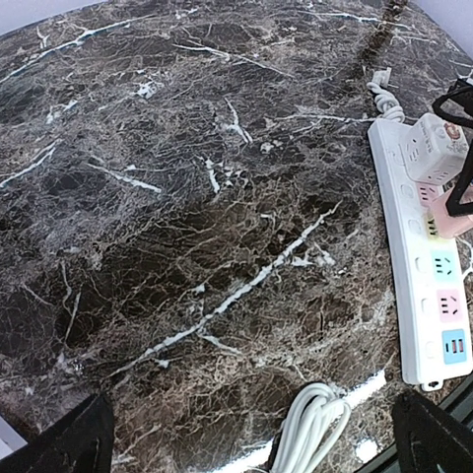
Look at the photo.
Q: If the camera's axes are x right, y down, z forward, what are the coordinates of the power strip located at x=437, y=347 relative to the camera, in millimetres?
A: 177, 104, 275
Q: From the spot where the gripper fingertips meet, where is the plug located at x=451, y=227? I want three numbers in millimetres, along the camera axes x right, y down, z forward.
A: 194, -64, 196
